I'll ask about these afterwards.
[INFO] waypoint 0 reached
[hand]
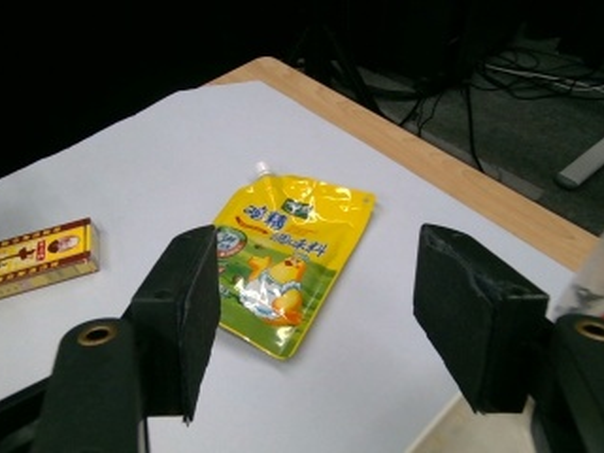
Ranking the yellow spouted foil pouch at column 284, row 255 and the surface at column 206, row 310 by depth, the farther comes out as the yellow spouted foil pouch at column 284, row 255.
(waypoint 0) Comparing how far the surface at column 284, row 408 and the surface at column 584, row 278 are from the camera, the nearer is the surface at column 584, row 278.
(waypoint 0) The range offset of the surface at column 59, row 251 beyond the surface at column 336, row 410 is 8.2 cm.
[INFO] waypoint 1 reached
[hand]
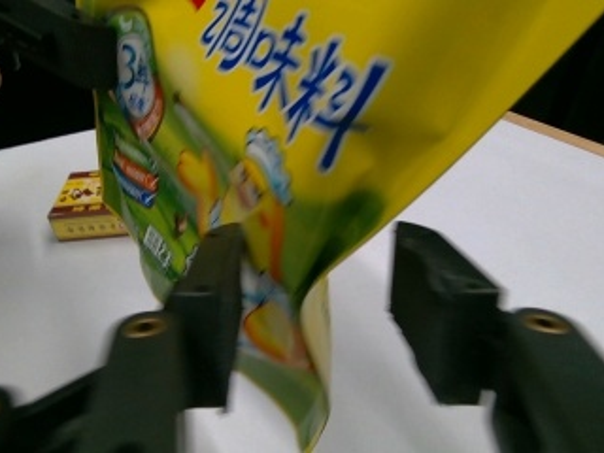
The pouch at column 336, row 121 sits 7.8 cm from the camera.
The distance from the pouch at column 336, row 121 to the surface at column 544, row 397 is 5.5 cm.
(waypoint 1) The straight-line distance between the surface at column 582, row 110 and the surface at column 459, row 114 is 175.6 cm.
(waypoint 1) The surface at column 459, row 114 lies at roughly 7.0 cm from the camera.
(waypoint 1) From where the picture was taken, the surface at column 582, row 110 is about 148.7 cm away.
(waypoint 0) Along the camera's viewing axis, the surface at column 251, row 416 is 32.5 cm out.
